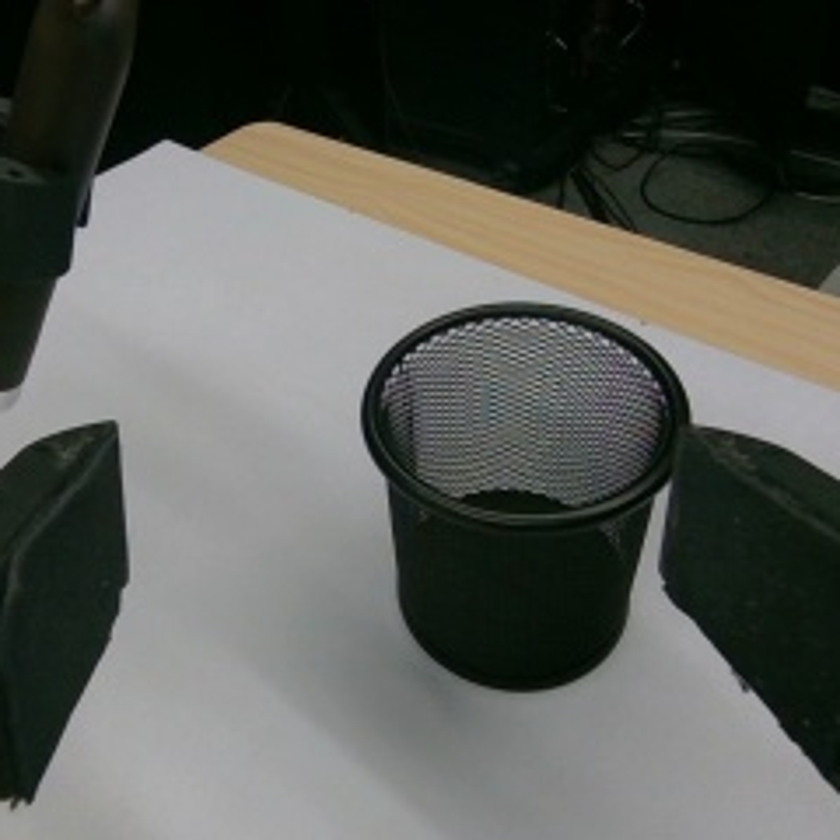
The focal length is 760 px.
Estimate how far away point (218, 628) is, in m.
0.287
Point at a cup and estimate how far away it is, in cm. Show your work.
Pixel: (526, 407)
Opposite edges: (446, 665), (557, 308)
Size in pixels = sqrt((557 - 446)^2 + (665 - 308)^2) = 374 px
Actual size ≈ 12.4 cm
Depth = focal length * actual size / size in pixels = 760 * 12.4 / 374 = 25.2 cm
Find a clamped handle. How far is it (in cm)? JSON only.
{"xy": [78, 47], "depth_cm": 13.4}
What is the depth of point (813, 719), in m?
0.070
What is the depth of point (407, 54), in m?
1.547
